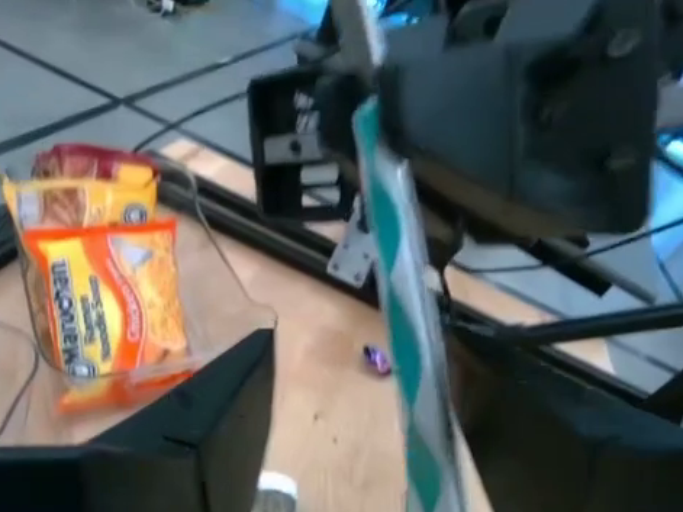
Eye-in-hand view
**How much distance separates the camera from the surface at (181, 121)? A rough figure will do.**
246 cm.

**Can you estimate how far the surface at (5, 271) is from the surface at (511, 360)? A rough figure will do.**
49 cm.

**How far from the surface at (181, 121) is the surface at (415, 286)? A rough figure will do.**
262 cm.

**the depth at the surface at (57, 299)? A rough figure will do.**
35 cm.

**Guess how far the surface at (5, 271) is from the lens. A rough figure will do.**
43 cm.

